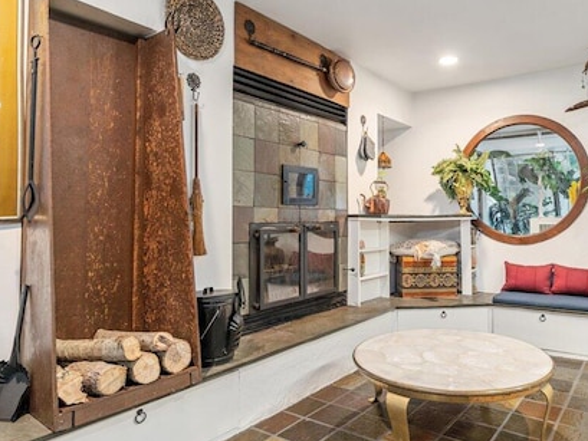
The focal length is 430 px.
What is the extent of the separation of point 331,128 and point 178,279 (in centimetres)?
213

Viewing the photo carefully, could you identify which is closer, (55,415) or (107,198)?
(55,415)

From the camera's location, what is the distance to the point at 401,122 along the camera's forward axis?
4763mm

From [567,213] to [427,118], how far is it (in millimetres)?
1837

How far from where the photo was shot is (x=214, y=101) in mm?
2871

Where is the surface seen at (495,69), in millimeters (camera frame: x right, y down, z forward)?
(1988, -1491, 4017)

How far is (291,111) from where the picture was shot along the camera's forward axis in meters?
3.44

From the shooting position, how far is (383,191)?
13.7ft

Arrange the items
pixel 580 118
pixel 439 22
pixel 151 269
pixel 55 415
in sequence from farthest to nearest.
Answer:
pixel 580 118 → pixel 439 22 → pixel 151 269 → pixel 55 415

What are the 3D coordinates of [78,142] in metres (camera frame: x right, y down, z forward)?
(-1.09, -0.40, 2.40)

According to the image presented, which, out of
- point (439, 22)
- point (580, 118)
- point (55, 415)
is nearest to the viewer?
point (55, 415)

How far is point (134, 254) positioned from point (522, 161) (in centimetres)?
370

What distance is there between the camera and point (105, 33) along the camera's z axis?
2533 mm

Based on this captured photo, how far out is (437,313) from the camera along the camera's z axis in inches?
150

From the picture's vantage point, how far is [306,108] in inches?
141

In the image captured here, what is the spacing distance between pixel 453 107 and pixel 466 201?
114 cm

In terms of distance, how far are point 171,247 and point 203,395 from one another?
774 millimetres

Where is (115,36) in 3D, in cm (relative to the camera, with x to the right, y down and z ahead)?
(-97, -103, 257)

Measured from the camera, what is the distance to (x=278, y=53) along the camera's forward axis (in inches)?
129

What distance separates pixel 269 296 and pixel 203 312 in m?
0.88

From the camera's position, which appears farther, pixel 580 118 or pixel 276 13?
pixel 580 118

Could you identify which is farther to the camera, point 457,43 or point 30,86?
point 457,43

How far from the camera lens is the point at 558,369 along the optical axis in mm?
3094
